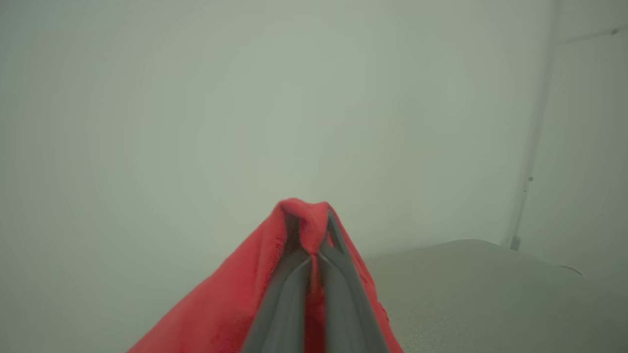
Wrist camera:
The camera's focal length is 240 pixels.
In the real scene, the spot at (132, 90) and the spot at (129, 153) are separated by 0.14 metres, point to point.
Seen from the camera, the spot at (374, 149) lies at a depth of 0.82 metres.
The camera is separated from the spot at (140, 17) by 0.52 metres.
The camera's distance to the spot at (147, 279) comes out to 0.62 metres.
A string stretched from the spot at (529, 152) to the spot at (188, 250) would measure 1.26 metres.
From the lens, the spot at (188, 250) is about 0.65 metres away.
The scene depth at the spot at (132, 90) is 0.54 metres.
